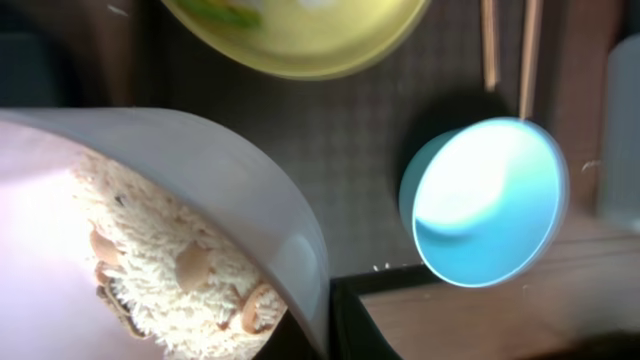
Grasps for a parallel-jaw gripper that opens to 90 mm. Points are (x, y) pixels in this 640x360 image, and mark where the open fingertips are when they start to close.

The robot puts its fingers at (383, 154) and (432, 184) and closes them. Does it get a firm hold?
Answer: Yes

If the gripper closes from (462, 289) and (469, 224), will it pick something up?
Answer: Yes

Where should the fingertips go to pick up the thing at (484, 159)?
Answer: [[376, 225], [425, 218]]

